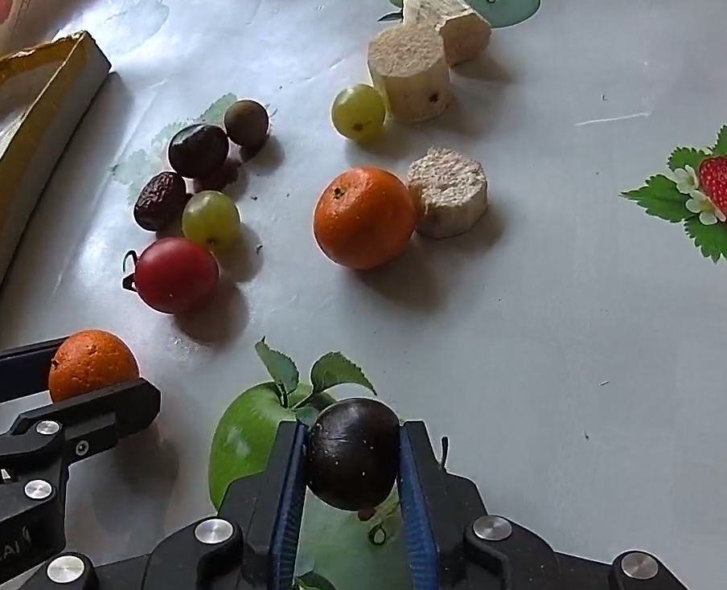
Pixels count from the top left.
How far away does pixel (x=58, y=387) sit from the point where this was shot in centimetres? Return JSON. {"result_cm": 14.0}
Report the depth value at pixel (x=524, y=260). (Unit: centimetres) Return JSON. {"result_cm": 16.5}
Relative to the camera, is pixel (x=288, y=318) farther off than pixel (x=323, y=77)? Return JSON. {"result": false}
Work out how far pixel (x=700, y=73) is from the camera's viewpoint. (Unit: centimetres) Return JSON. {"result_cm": 18.7}
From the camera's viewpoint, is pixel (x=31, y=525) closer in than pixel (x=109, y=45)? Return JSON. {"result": true}
